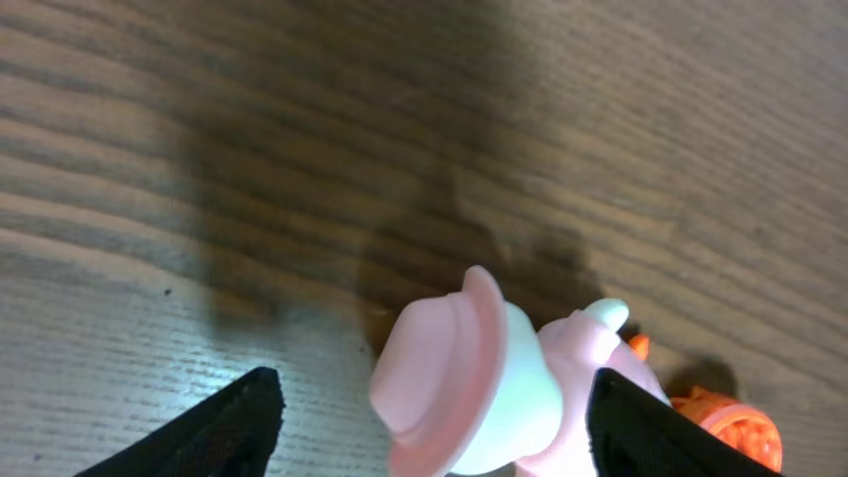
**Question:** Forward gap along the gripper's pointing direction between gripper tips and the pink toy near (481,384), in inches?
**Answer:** Approximately 0.3 in.

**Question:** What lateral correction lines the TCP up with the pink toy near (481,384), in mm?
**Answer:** 14 mm right, approximately.

